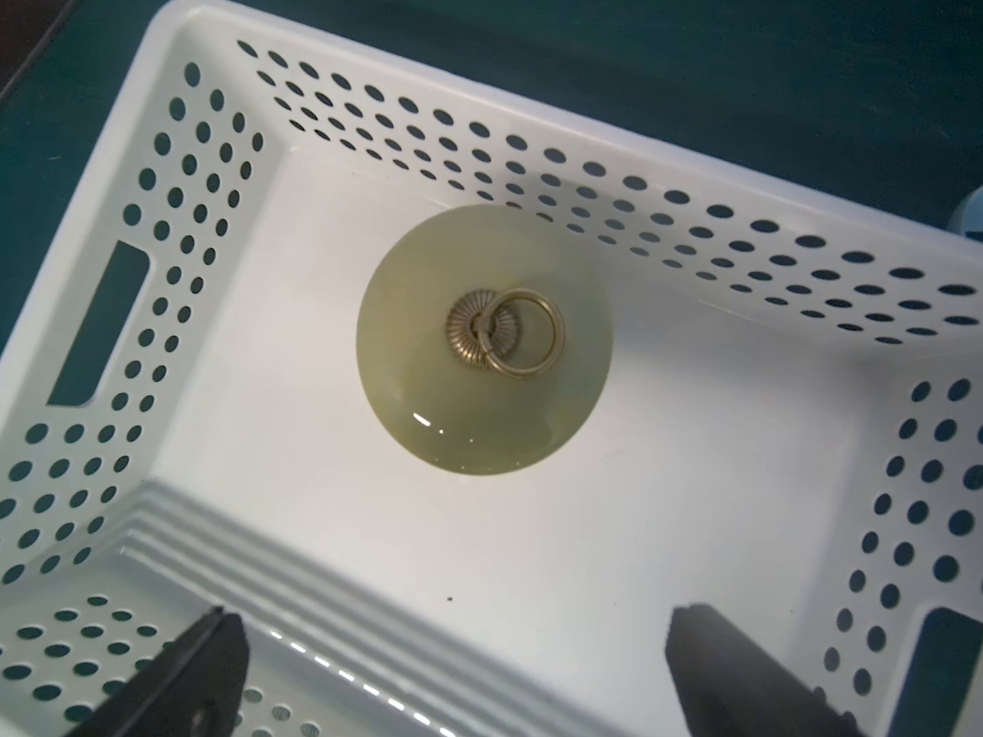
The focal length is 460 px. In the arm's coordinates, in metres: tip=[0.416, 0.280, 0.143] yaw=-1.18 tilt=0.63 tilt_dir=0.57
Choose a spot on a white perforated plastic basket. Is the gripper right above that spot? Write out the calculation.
White perforated plastic basket: pixel (765, 479)
Spot straight below the gripper: (483, 543)
Error right in the image ≈ 0.128 m
Error up in the image ≈ 0.030 m
Image right, in the arm's axes = (cos(yaw), sin(yaw)) = (cos(-1.18), sin(-1.18)) = (0.381, -0.925)
Image up, in the arm's axes = (-sin(yaw), cos(yaw)) = (0.925, 0.381)
Move = error right * image right + error up * image up = 0.128 * (0.381, -0.925) + 0.030 * (0.925, 0.381) = (0.077, -0.107) m
Goal = tip + move = (0.416, 0.280) + (0.077, -0.107) = (0.493, 0.173) m
Length of the move = sqrt(0.077^2 + (-0.107)^2) = 0.132 m
Lined up (within 0.02 m)? 0.132 >= 0.02, so no
